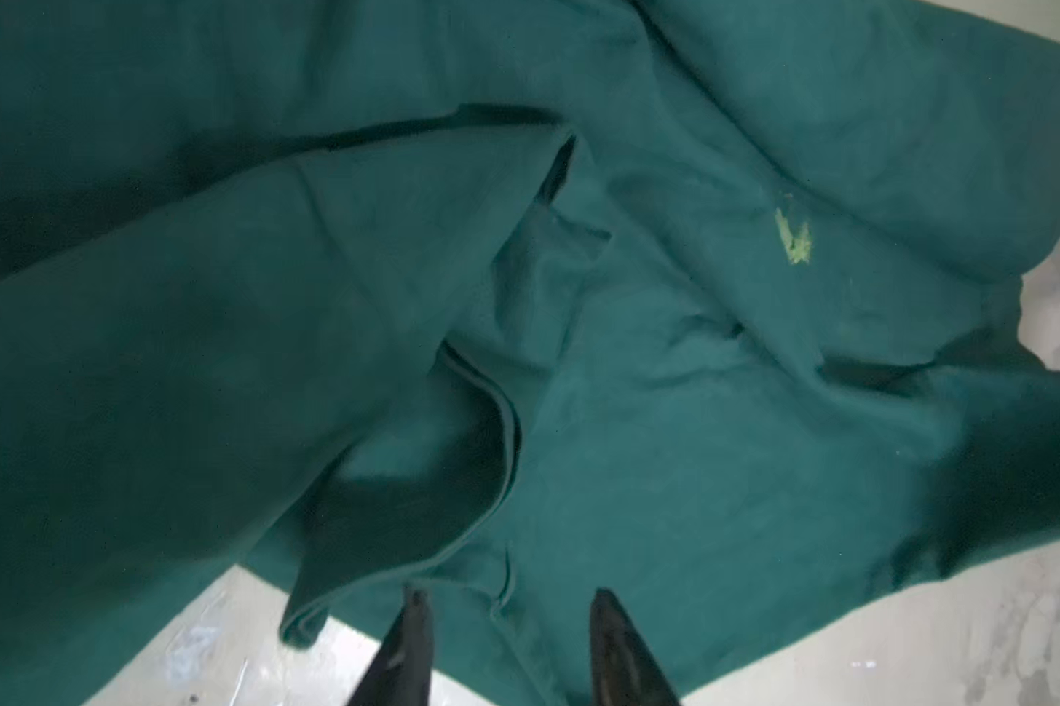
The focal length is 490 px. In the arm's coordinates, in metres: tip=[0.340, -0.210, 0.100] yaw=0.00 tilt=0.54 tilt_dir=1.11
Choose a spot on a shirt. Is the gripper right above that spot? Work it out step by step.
Shirt: pixel (368, 287)
Spot straight below the gripper: (467, 529)
Error right in the picture ~ -0.027 m
Error up in the picture ~ 0.064 m
Picture right, in the arm's axes = (cos(yaw), sin(yaw)) = (cos(0.00), sin(0.00)) = (1.000, 0.000)
Picture up, in the arm's axes = (-sin(yaw), cos(yaw)) = (0.000, 1.000)
Move = error right * picture right + error up * picture up = -0.027 * (1.000, 0.000) + 0.064 * (0.000, 1.000) = (-0.027, 0.064) m
New position = tip + move = (0.340, -0.210) + (-0.027, 0.064) = (0.313, -0.146) m
Distance to move = sqrt((-0.027)**2 + 0.064**2) = 0.069 m
Lined up (within 0.02 m)? 0.069 >= 0.02, so no
